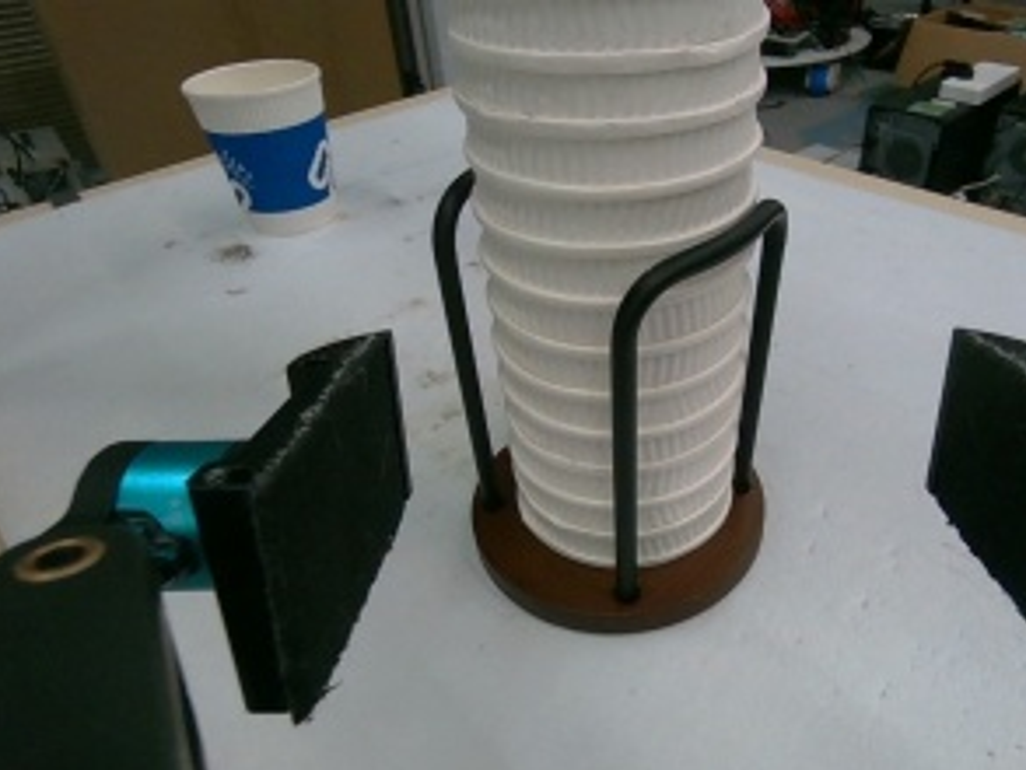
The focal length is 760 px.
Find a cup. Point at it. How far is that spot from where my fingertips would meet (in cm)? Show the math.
Where the fingertips would meet: pixel (669, 463), depth ~ 11.2 cm
Cup: pixel (257, 99), depth ~ 44.0 cm
Forward = object depth - fingertip depth = 44.0 - 11.2 = 32.8 cm
Right of the fingertips ~ -21.3 cm
Down from the fingertips ~ -19.2 cm
Total distance = sqrt(forward**2 + right**2 + down**2) = sqrt(32.8**2 + (-21.3)**2 + (-19.2)**2) = 43.6 cm
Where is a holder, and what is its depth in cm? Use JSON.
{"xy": [628, 600], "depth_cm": 24.2}
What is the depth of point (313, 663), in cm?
8.1
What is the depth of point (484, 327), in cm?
39.8
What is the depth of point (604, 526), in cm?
23.9
